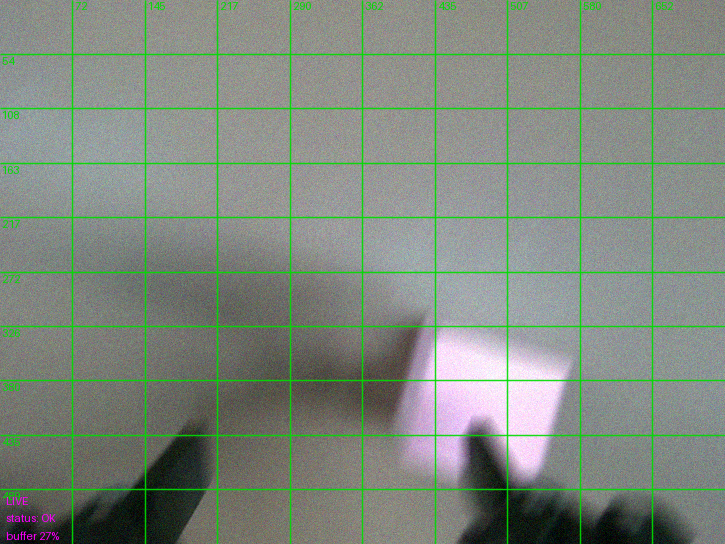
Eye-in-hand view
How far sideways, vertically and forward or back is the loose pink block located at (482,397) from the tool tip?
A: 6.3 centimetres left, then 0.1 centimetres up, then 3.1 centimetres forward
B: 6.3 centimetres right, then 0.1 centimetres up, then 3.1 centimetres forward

B

